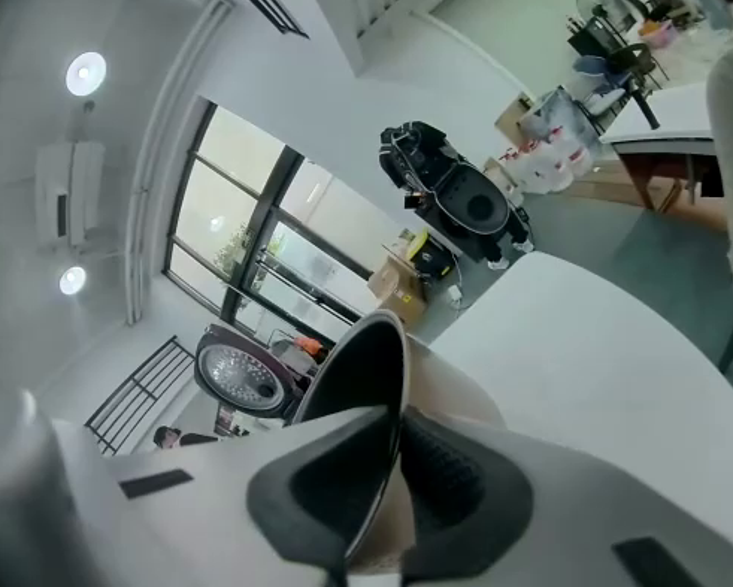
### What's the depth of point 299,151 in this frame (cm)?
It's 271 centimeters away.

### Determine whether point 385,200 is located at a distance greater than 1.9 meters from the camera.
yes

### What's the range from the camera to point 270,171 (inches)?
Around 119 inches.

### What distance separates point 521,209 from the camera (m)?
Roughly 1.35 meters from the viewpoint.

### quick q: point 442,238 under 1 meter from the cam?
no

